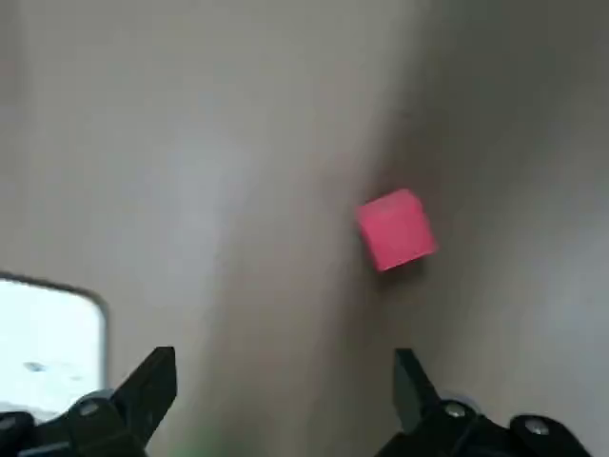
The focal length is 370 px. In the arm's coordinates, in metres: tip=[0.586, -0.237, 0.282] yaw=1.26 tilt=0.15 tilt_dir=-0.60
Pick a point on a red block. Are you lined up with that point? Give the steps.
Red block: pixel (394, 224)
Where the gripper would land: (313, 213)
Gap right in the picture ≈ 0.083 m
Gap up in the picture ≈ 0.001 m
Picture right, in the arm's axes = (cos(yaw), sin(yaw)) = (cos(1.26), sin(1.26)) = (0.306, 0.952)
Picture up, in the arm's axes = (-sin(yaw), cos(yaw)) = (-0.952, 0.306)
Move = gap right * picture right + gap up * picture up = 0.083 * (0.306, 0.952) + 0.001 * (-0.952, 0.306) = (0.024, 0.079) m
Goal = tip + move = (0.586, -0.237) + (0.024, 0.079) = (0.610, -0.158) m
Distance to move = sqrt(0.024^2 + 0.079^2) = 0.083 m
Lined up (within 0.02 m)? 0.083 >= 0.02, so no
